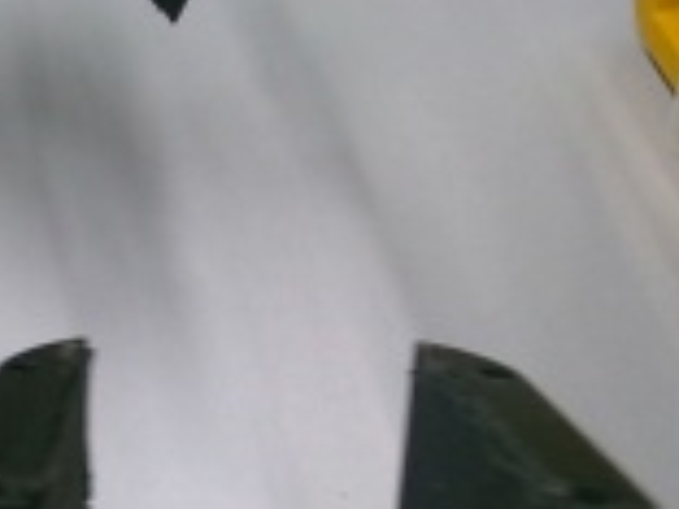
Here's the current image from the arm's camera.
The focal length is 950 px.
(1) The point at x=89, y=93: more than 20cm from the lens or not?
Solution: Yes.
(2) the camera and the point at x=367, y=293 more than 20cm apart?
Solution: Yes.
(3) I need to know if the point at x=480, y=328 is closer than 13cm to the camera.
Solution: No.
